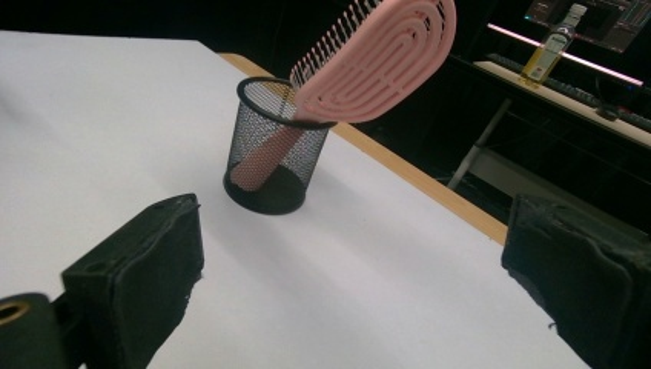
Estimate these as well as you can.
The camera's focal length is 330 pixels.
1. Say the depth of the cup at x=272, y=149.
27.5 centimetres, roughly.
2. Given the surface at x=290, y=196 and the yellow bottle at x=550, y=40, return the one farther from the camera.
Probably the yellow bottle at x=550, y=40.
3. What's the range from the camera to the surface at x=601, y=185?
It's about 145.2 centimetres away.
